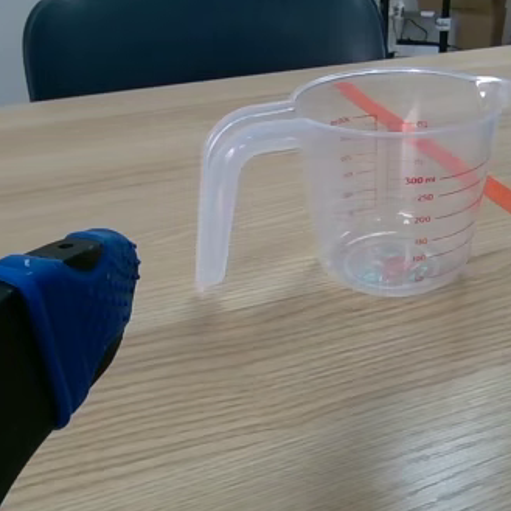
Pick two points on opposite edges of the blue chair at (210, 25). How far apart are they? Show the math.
Physical size ≈ 42.4 cm
Opposite edges: (21, 48), (378, 6)
Size in the image = √((378 - 21)² + (48 - 6)²) = 359 px
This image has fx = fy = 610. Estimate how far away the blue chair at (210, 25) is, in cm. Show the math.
Distance = focal length × physical size / size in the image = 610 × 42.4 / 359 = 72.0 cm
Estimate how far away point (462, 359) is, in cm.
25.1
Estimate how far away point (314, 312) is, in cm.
28.0
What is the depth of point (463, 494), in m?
0.194
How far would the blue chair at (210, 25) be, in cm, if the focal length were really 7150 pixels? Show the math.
Distance = focal length × physical size / size in the image = 7150 × 42.4 / 359 = 844.5 cm
